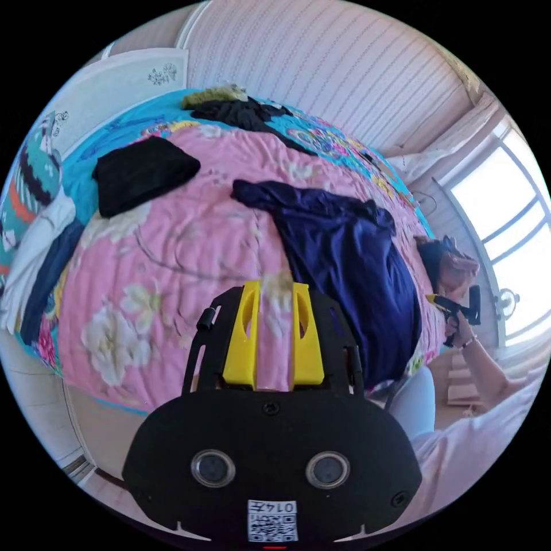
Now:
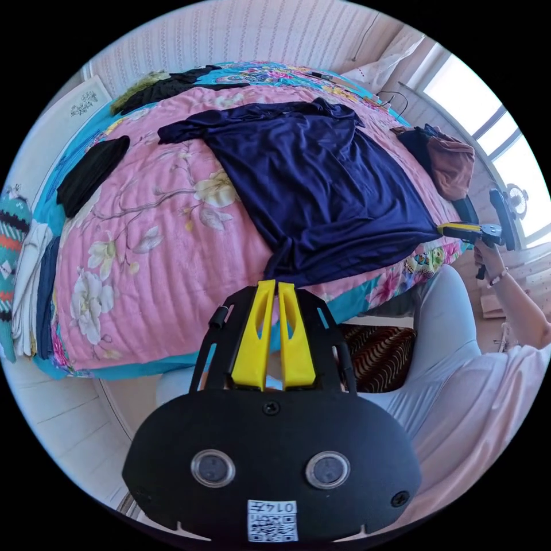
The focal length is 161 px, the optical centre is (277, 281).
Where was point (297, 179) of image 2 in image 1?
[343, 300]
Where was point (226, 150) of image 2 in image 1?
[295, 246]
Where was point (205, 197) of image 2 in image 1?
[270, 295]
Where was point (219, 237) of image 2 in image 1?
[277, 343]
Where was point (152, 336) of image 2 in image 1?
hidden
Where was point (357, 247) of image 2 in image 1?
[366, 363]
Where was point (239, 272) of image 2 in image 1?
[285, 375]
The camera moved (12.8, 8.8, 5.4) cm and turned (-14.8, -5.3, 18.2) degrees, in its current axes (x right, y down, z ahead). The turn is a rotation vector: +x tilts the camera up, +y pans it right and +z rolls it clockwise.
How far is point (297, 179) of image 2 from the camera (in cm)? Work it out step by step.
Match in image 1: (343, 300)
Lens distortion: too large to triangulate
Depth ≈ 25.3 cm
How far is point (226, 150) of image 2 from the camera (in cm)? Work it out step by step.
Match in image 1: (295, 246)
Lens distortion: too large to triangulate
Depth ≈ 24.5 cm
